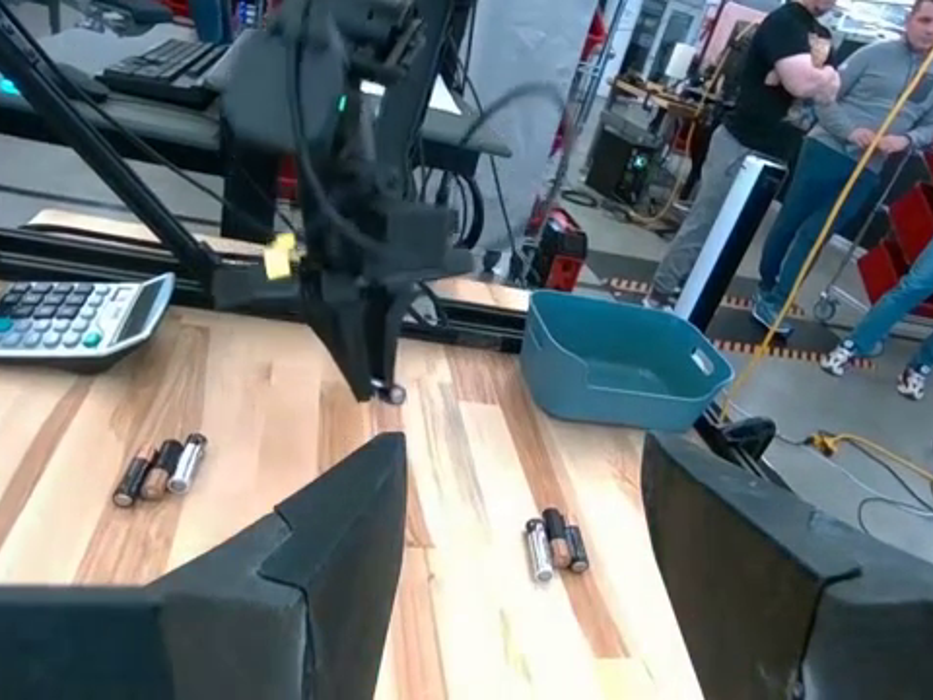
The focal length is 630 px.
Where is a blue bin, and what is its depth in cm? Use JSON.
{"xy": [622, 368], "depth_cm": 74.3}
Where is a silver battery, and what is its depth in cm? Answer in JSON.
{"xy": [195, 444], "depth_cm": 45.2}
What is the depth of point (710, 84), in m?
4.371
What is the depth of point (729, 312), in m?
3.499
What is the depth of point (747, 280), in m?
3.972
